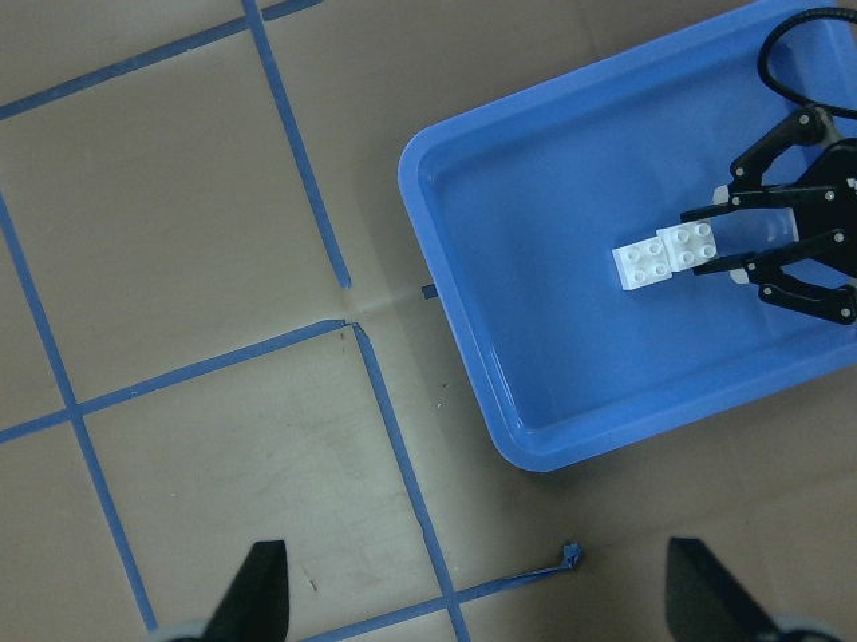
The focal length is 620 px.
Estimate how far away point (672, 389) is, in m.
0.476
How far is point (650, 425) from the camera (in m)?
0.455
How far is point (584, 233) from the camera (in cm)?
47.6
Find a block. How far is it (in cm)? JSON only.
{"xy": [640, 261], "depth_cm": 45.6}
